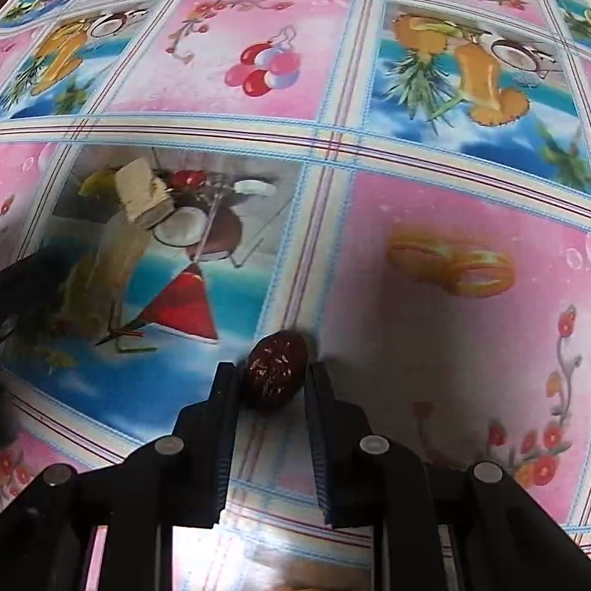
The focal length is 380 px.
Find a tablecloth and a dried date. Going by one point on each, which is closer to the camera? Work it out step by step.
Tablecloth: at (459, 205), depth ≈ 13.8 cm
Dried date: at (276, 367), depth ≈ 11.3 cm
Compare the depths: 11.3 < 13.8
Answer: dried date
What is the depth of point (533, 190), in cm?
13.5
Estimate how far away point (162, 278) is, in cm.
14.8
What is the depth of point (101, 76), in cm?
20.2
